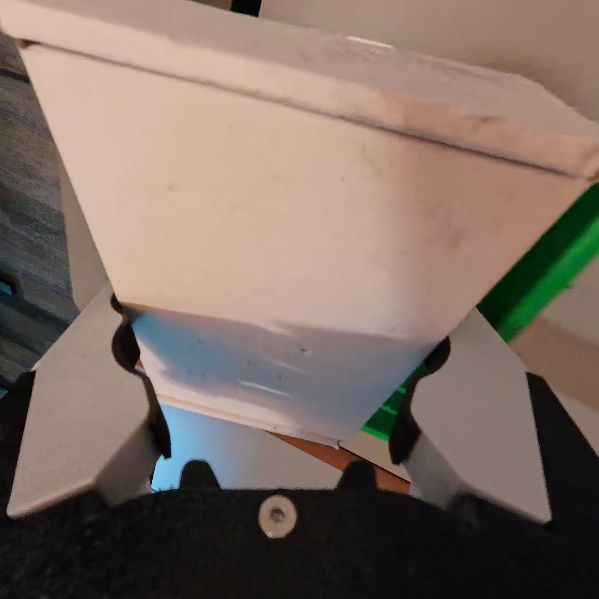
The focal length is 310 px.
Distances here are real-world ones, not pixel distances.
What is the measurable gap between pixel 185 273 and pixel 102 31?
0.176 feet

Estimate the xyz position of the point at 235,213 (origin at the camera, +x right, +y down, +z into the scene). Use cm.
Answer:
(-1.5, -2.0, 7.2)

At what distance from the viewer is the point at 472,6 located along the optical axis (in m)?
0.188

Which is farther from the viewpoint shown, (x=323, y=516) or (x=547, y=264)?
(x=547, y=264)

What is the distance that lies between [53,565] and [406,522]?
5.4cm

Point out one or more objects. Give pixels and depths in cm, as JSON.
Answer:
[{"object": "green bin", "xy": [566, 250], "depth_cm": 19.9}, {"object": "closed white mailer box", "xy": [270, 190], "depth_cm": 6.7}]

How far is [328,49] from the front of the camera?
6.5 cm

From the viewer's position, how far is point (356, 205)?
0.220 ft

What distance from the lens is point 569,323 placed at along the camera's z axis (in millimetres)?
270

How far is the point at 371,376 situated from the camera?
0.383 feet

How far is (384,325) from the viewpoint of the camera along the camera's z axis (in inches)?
3.71

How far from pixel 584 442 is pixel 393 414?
255mm

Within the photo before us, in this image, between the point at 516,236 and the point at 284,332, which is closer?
the point at 516,236

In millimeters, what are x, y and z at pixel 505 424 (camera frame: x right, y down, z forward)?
(45, 28, 72)

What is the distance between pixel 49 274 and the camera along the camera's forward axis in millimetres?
1500

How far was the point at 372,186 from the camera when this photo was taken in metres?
0.063

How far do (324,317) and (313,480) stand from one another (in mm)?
447

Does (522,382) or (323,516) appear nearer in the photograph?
(323,516)
